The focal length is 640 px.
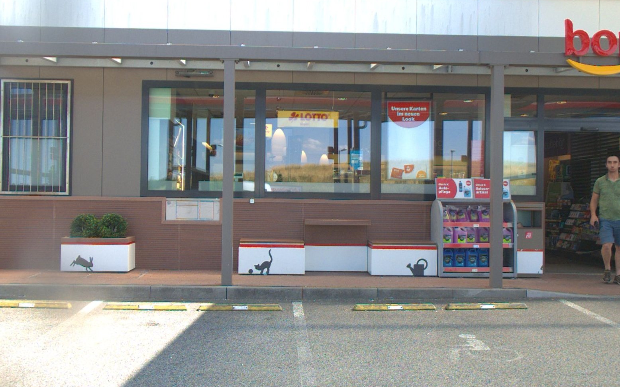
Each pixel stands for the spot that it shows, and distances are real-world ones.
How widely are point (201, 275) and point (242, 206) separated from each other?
130cm

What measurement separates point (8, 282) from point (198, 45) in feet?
14.5

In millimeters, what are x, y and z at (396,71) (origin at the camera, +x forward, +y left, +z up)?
(10293, -1385, 1860)

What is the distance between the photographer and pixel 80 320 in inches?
279

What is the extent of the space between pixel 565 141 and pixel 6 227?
44.6ft

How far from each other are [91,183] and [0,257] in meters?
1.77

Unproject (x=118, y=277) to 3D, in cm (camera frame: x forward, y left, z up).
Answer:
(906, 272, -114)

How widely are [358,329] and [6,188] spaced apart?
20.8 feet

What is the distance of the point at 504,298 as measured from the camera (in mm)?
8521

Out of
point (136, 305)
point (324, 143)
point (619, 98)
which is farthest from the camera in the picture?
point (324, 143)

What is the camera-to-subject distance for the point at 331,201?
10.2m

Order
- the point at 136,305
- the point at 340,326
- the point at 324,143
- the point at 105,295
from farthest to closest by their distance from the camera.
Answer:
1. the point at 324,143
2. the point at 105,295
3. the point at 136,305
4. the point at 340,326

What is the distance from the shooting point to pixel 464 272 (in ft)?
31.8

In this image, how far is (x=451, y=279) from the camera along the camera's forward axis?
31.3 feet

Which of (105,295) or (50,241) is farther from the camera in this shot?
(50,241)

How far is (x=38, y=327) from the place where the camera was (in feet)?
22.0

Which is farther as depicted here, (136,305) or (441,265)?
(441,265)

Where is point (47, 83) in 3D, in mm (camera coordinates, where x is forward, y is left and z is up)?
(9909, 4089, 1638)

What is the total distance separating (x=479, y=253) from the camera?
9839 mm

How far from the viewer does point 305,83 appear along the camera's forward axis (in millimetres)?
10262

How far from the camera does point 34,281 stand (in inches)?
339

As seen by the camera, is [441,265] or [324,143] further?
[324,143]

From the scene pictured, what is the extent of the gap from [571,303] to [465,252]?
1895 mm
